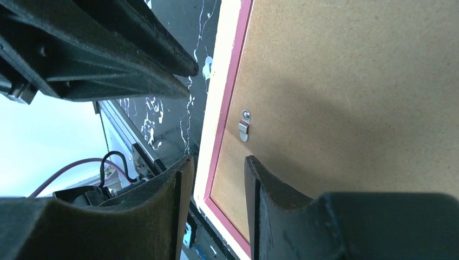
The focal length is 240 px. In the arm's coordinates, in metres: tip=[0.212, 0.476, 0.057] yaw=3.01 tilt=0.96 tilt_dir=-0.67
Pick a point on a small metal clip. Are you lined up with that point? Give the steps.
Small metal clip: at (244, 124)
Going straight down, the gripper lands at: (246, 147)
Error right in the picture ≈ -0.002 m
Error up in the picture ≈ 0.018 m
Picture right, in the arm's axes = (cos(yaw), sin(yaw)) = (cos(3.01), sin(3.01)) = (-0.991, 0.131)
Picture up, in the arm's axes = (-sin(yaw), cos(yaw)) = (-0.131, -0.991)
Move = error right × picture right + error up × picture up = -0.002 × (-0.991, 0.131) + 0.018 × (-0.131, -0.991) = (0.000, -0.018) m
Target = tip + move = (0.212, 0.476) + (0.000, -0.018) = (0.212, 0.458) m
Distance to move = √(0.000² + (-0.018)²) = 0.018 m
Lined up (within 0.02 m)? 0.018 < 0.02, so yes
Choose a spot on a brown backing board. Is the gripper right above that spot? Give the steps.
Brown backing board: at (346, 88)
Going straight down, the gripper lands at: (246, 147)
Error right in the picture ≈ 0.058 m
Error up in the picture ≈ 0.054 m
Picture right, in the arm's axes = (cos(yaw), sin(yaw)) = (cos(3.01), sin(3.01)) = (-0.991, 0.131)
Picture up, in the arm's axes = (-sin(yaw), cos(yaw)) = (-0.131, -0.991)
Move = error right × picture right + error up × picture up = 0.058 × (-0.991, 0.131) + 0.054 × (-0.131, -0.991) = (-0.065, -0.046) m
Target = tip + move = (0.212, 0.476) + (-0.065, -0.046) = (0.147, 0.430) m
Distance to move = √((-0.065)² + (-0.046)²) = 0.080 m
Lined up (within 0.02 m)? 0.080 ≥ 0.02, so no
